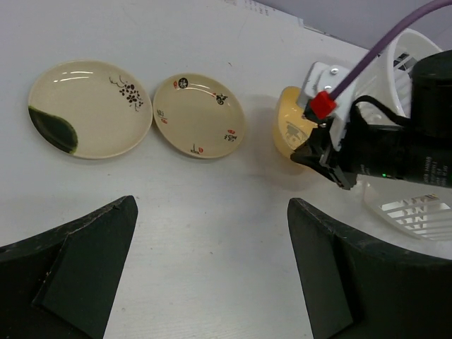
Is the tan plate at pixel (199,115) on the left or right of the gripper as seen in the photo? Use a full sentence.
In this image, the tan plate at pixel (199,115) sits on the gripper's left.
